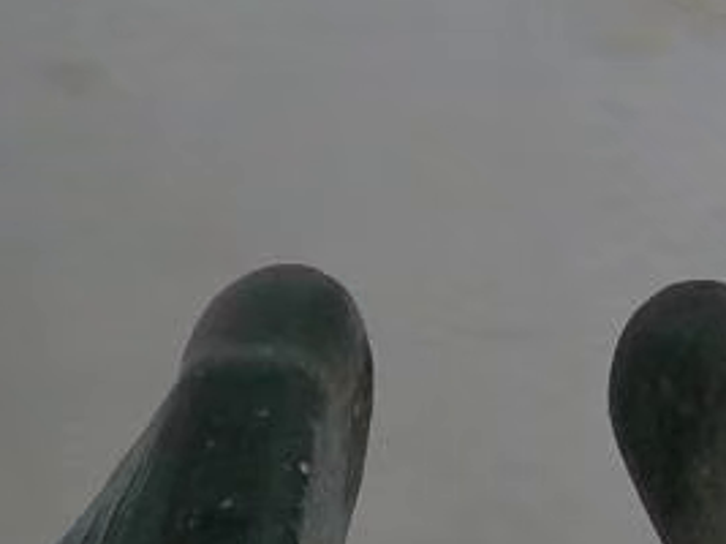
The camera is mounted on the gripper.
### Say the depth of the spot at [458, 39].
~480mm.

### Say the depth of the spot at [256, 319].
~87mm.

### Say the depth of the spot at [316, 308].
~93mm.

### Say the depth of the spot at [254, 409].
~72mm.

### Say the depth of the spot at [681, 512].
~90mm.

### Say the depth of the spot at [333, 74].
~498mm.

